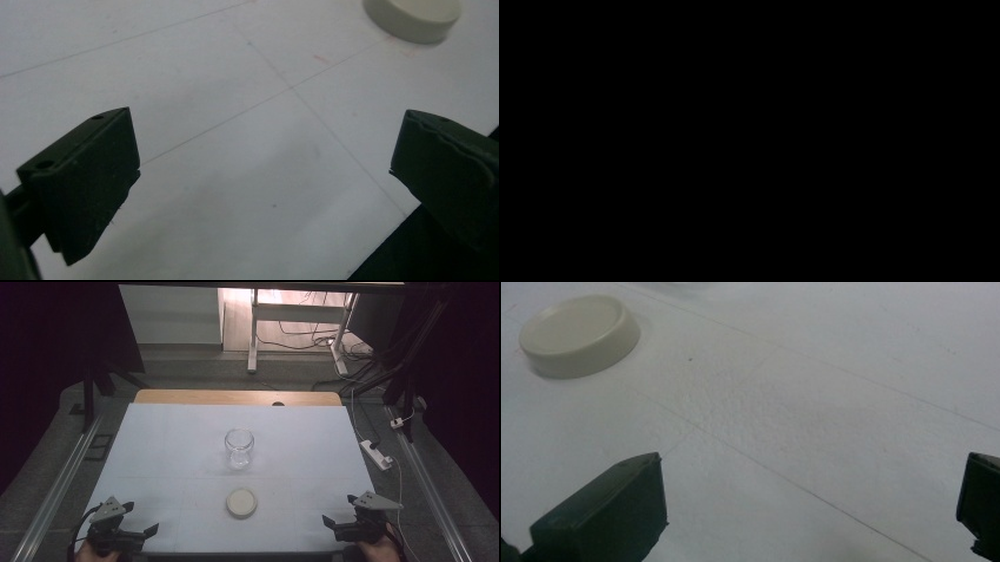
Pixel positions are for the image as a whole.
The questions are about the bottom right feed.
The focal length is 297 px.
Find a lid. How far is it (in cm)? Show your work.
Position in the image: (580, 335)
Edge pixels: (531, 361), (628, 312)
Size in pixels = sqrt((628 - 531)^2 + (361 - 312)^2) = 109 px
Actual size ≈ 7.7 cm
Depth = focal length * actual size / size in pixels = 297 * 7.7 / 109 = 21.0 cm
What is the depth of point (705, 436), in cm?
18.3
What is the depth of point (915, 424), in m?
0.18
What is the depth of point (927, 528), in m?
0.14
